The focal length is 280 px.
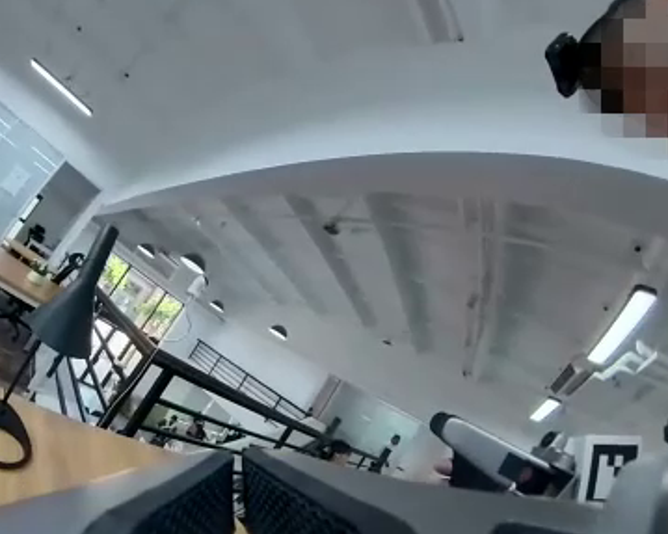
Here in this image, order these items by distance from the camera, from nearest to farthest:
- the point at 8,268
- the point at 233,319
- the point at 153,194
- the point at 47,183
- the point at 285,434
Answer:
the point at 8,268 < the point at 285,434 < the point at 153,194 < the point at 47,183 < the point at 233,319

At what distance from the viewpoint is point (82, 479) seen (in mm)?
328

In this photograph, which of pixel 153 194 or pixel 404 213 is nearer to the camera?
pixel 153 194

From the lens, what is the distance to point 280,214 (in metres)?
4.266

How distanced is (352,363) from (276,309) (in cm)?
210.6

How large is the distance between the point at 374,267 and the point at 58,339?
4124 millimetres

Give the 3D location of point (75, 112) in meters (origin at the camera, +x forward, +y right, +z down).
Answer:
(3.129, -3.962, -2.849)

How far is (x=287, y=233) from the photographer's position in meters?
4.587

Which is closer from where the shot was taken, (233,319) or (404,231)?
(404,231)

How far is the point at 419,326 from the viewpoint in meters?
4.964

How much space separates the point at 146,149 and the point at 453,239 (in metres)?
4.888

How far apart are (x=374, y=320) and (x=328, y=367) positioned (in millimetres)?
1383

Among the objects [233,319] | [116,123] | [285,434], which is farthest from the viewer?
[233,319]

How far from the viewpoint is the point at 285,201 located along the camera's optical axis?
3993mm

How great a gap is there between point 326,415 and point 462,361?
2905mm

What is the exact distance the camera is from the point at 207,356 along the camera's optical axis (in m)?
5.656

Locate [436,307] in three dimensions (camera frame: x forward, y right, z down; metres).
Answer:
(4.314, 1.532, 0.574)

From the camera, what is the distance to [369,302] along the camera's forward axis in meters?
5.194

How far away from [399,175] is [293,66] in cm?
189.3

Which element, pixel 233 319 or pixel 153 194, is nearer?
pixel 153 194

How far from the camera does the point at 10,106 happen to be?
2.144 meters

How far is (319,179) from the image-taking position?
1450 mm

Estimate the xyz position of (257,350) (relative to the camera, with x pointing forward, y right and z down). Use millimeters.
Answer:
(6012, -1659, 1900)
